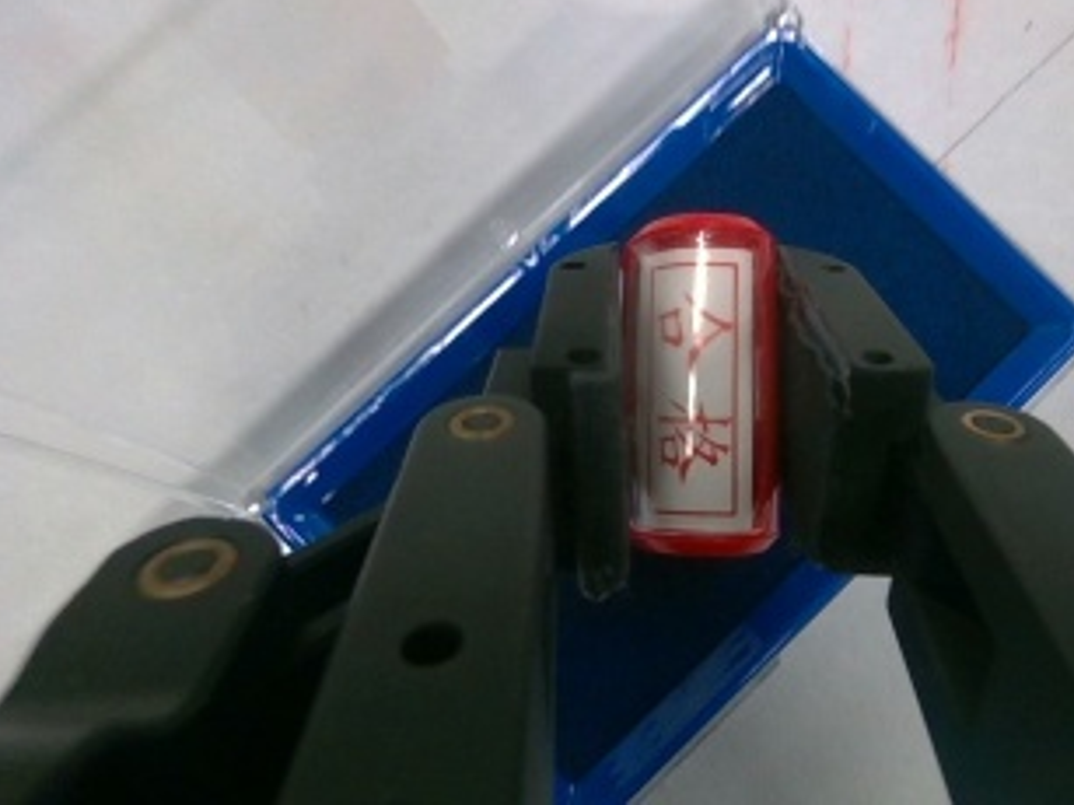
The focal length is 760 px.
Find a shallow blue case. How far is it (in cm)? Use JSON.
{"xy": [781, 152], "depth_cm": 14.2}
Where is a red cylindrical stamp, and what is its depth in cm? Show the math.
Pixel: (697, 257)
Opposite edges: (698, 215), (703, 554)
Apparent span = √((703 − 698)² + (554 − 215)²) = 339 px
True span ≈ 4.4 cm
Distance = focal length × true span / apparent span = 760 × 4.4 / 339 = 9.9 cm
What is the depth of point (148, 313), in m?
0.15
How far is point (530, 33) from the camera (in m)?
0.16
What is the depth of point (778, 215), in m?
0.14
